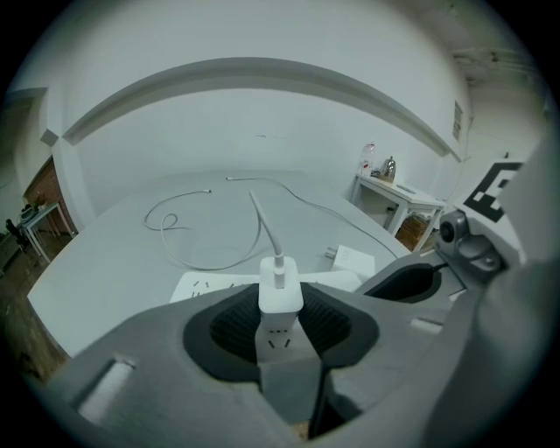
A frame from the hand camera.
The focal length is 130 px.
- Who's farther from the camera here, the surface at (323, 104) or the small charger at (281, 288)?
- Between the surface at (323, 104) and the small charger at (281, 288), the one lying at greater depth is the surface at (323, 104).
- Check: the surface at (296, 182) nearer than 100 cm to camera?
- yes
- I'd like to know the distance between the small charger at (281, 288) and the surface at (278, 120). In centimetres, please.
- The surface at (278, 120) lies at a distance from the small charger at (281, 288) of about 105.4 cm.
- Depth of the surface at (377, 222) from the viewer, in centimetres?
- The distance from the camera to the surface at (377, 222) is 134.1 cm.
